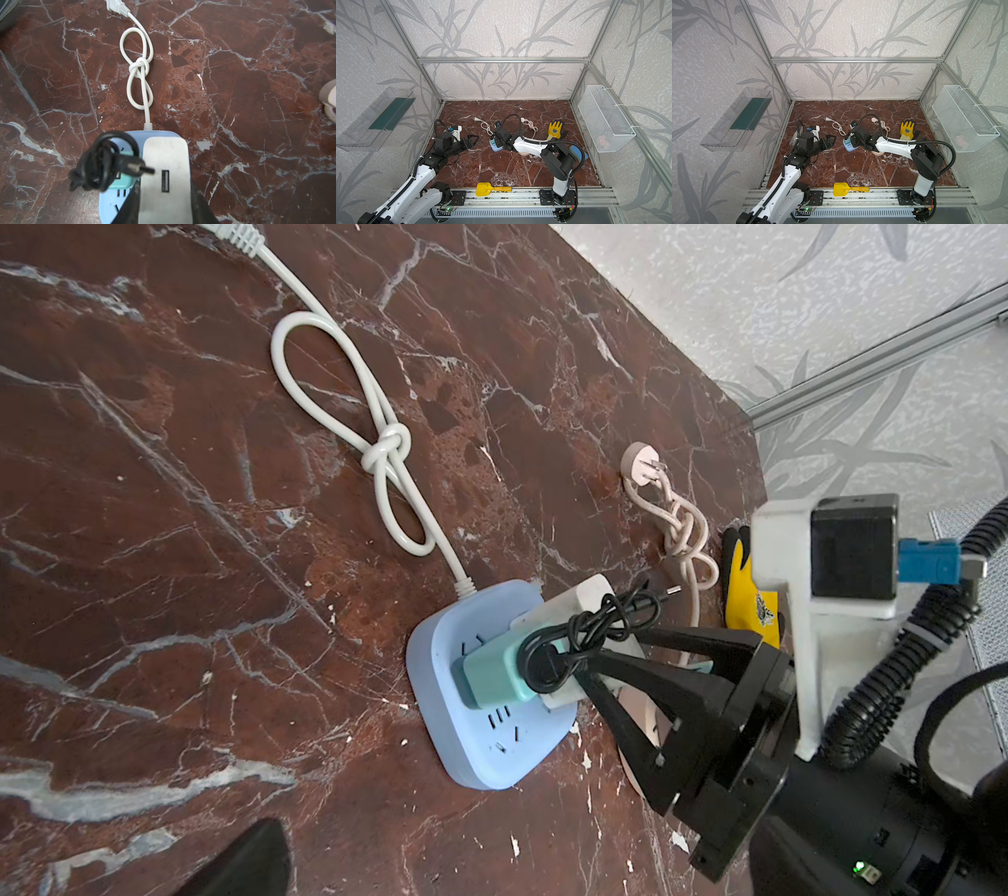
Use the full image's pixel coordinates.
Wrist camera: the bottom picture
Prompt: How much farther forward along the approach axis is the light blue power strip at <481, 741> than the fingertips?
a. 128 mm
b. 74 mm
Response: a.

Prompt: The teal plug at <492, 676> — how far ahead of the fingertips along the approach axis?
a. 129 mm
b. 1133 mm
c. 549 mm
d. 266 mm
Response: a.

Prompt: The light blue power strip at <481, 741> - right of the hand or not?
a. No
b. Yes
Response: a.

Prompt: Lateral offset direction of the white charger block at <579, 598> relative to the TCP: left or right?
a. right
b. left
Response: a.

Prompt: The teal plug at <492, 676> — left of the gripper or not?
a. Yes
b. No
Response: a.

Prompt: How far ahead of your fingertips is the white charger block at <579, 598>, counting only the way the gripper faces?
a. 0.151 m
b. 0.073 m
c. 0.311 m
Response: a.

